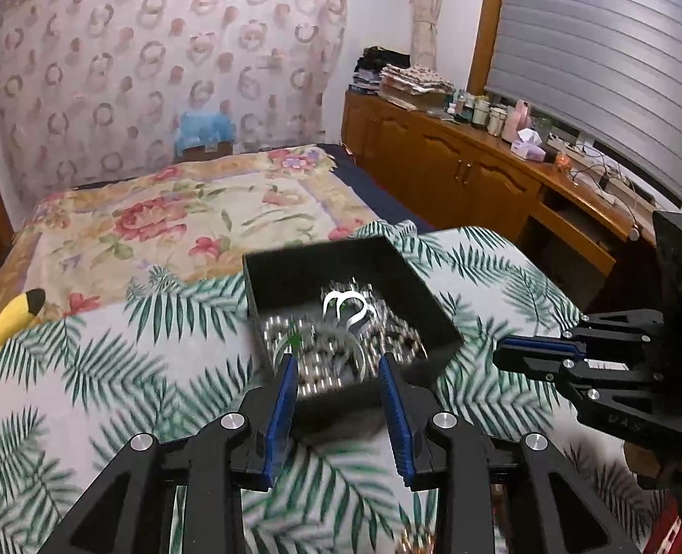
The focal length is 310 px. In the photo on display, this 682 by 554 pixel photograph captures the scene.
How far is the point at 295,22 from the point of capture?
4.656 ft

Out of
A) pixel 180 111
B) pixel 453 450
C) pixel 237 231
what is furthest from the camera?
pixel 180 111

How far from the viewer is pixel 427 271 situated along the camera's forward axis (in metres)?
0.339

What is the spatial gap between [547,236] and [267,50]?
189.9 cm

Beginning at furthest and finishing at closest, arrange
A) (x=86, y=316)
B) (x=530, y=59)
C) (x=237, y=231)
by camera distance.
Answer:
(x=530, y=59)
(x=237, y=231)
(x=86, y=316)

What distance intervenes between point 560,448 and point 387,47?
2377 mm

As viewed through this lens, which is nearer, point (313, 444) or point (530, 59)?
point (313, 444)

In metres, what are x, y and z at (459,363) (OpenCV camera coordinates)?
(0.104, 0.075, 0.251)

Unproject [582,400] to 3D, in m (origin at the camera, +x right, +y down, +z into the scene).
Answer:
(0.119, 0.060, 0.109)

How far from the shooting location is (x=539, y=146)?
1.172 metres

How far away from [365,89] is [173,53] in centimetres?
126.3

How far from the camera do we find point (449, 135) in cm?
132.9

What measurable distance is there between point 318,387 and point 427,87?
1694mm

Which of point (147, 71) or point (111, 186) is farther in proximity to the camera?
point (147, 71)

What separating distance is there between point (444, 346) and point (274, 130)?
2000 mm

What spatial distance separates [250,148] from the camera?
6.099 feet

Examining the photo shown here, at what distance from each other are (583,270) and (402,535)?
154.0 centimetres

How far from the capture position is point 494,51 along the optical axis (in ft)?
4.306

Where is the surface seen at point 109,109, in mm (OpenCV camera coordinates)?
(-1332, -982, 1212)

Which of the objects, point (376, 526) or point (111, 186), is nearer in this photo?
point (376, 526)

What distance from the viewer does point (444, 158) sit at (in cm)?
139.6

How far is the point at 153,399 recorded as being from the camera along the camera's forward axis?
0.612 feet

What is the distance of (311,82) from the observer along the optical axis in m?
1.739
